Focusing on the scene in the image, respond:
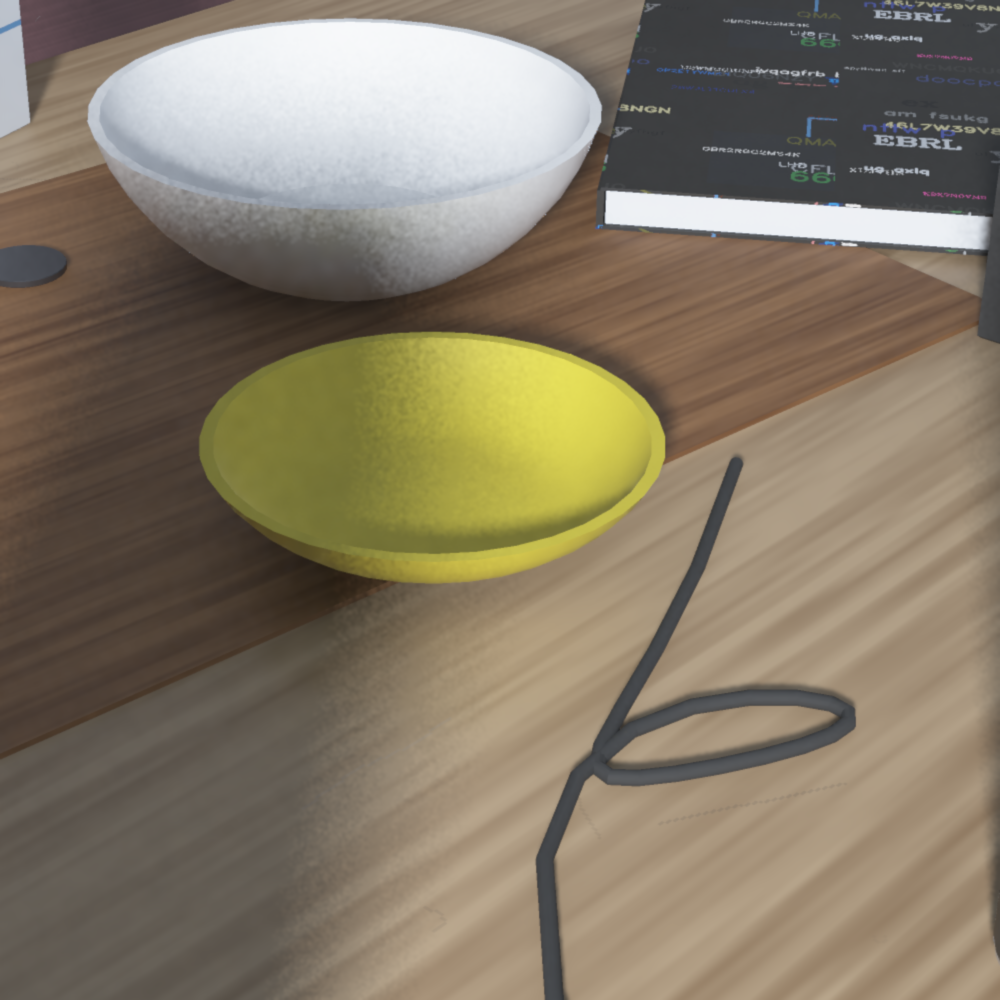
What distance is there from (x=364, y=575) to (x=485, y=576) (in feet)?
0.082

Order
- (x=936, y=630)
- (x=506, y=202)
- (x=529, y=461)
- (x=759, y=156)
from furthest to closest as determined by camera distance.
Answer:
(x=759, y=156) → (x=506, y=202) → (x=529, y=461) → (x=936, y=630)

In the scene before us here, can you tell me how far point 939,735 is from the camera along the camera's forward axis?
459mm

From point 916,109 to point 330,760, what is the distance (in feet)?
1.124

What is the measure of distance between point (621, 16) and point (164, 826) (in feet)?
1.494

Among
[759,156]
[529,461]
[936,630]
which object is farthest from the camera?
[759,156]

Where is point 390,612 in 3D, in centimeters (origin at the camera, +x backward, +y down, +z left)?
(-49.4, 2.4, 2.3)

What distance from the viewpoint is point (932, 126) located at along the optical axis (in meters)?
0.693

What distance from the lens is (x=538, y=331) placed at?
60.3cm

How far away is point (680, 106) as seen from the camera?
0.704m

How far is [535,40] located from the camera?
0.791 meters

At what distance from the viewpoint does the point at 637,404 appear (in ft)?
1.733

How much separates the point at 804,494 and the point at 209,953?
196 mm

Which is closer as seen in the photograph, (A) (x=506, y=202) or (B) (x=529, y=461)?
(B) (x=529, y=461)

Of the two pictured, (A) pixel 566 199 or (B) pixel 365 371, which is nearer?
(B) pixel 365 371

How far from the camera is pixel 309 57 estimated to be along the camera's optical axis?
676 millimetres

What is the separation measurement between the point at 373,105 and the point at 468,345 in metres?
0.148

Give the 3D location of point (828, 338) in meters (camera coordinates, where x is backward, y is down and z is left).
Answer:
(-0.602, -0.041, -0.084)

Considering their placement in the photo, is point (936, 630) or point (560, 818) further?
point (936, 630)

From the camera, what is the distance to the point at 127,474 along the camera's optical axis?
0.538 meters

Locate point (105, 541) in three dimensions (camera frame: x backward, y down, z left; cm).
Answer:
(-51.3, 0.9, 8.6)

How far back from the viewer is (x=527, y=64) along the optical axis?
2.157ft

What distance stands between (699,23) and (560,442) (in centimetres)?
27.3
